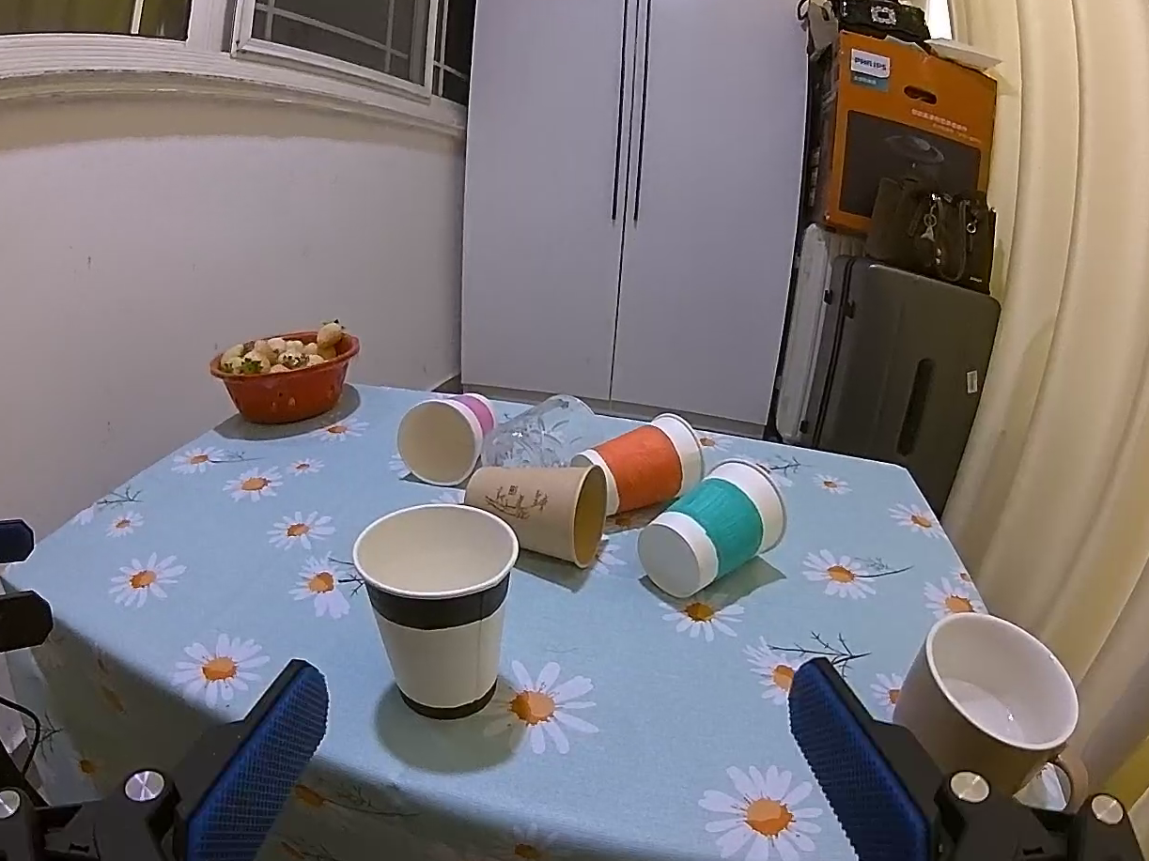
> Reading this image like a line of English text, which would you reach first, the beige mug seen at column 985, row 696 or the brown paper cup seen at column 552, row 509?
the brown paper cup
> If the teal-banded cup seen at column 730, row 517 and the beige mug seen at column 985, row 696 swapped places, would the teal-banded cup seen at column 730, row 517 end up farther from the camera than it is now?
no
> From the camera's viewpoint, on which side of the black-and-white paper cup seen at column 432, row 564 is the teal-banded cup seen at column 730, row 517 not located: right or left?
left
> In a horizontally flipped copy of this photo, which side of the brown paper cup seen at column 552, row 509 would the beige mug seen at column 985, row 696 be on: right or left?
left
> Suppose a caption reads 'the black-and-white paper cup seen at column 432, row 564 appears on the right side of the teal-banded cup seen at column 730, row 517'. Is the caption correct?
no
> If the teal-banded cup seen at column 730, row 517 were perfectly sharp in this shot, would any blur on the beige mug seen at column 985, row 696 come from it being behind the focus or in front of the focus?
in front of the focus
